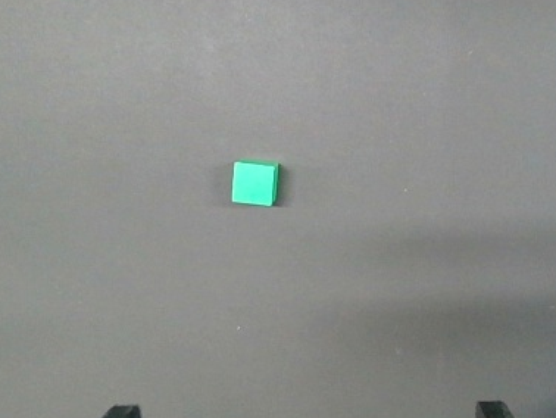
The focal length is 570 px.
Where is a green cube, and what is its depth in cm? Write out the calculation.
Pixel: (256, 175)
Edges: (232, 181), (276, 184)
Apparent span = √((276 − 232)² + (184 − 181)²) = 44 px
True span ≈ 4.0 cm
Depth = focal length × true span / apparent span = 570 × 4.0 / 44 = 51.8 cm
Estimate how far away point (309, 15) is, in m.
0.505
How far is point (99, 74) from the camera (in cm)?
51.5
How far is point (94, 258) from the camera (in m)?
0.550
